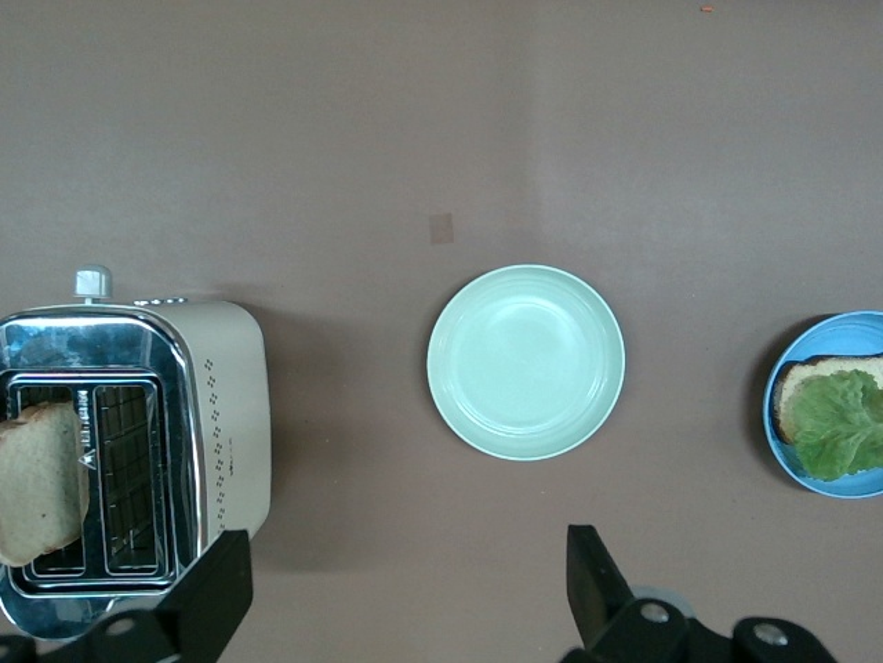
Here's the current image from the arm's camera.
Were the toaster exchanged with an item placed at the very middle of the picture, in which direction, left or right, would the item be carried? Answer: Left
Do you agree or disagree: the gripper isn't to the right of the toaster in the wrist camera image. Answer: Disagree
